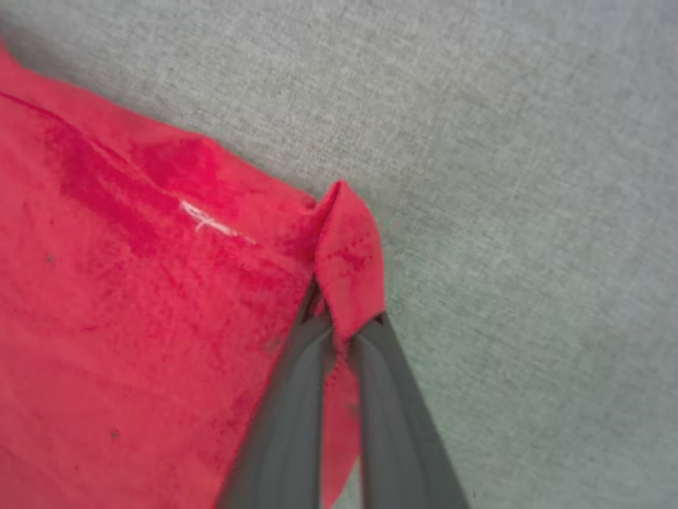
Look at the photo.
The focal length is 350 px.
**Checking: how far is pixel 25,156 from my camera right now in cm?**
About 10.1 cm.

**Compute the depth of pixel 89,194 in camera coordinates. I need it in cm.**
Depth: 10.3 cm.

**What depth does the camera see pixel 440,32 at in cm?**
The depth is 10.2 cm.

